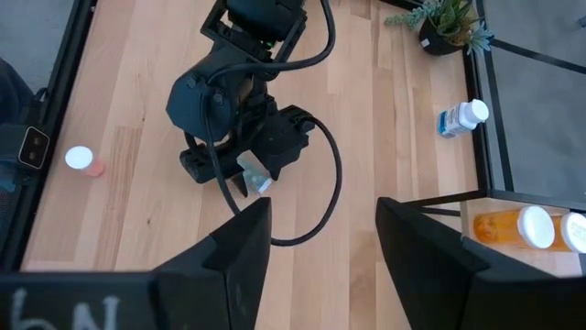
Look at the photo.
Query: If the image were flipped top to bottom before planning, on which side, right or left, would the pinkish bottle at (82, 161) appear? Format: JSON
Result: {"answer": "left"}
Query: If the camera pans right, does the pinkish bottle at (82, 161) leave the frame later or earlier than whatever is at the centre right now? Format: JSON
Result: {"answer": "earlier"}
